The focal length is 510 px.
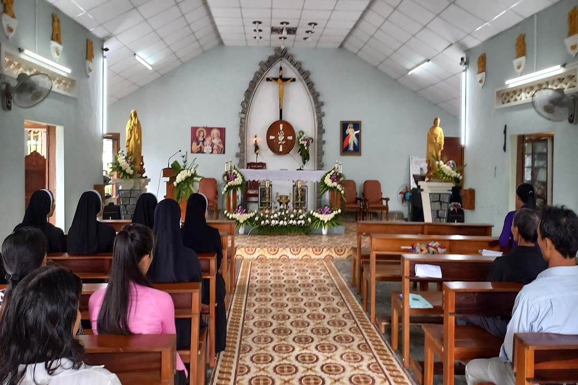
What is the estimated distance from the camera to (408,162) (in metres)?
12.4

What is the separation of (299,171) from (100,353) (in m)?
8.51

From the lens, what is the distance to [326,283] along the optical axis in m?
6.20

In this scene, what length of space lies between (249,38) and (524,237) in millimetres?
9544

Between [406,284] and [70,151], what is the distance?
18.3 feet

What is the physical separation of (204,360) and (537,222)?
219 cm

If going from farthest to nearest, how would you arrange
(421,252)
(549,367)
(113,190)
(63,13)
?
(113,190) → (63,13) → (421,252) → (549,367)

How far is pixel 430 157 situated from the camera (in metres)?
8.44

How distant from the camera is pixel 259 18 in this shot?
10.0 m

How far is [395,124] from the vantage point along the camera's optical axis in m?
12.4

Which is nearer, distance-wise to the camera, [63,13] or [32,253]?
[32,253]

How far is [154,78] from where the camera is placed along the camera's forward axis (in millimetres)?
11984

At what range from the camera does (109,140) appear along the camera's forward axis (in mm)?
12094

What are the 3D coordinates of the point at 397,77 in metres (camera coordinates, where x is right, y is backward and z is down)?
(2.61, -12.15, -2.75)

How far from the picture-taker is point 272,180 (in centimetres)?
1095

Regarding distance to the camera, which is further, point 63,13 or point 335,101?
point 335,101

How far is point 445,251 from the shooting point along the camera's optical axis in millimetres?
4566

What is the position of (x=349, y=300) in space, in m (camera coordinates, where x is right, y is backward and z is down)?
(0.65, -5.40, 1.15)

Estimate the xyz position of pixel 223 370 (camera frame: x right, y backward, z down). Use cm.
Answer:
(-46, -355, 124)

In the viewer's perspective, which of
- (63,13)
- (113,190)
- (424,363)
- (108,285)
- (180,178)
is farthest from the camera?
(113,190)

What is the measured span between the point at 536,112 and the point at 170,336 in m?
5.68

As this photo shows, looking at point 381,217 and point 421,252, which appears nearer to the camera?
point 421,252

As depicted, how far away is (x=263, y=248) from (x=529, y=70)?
4.56 metres
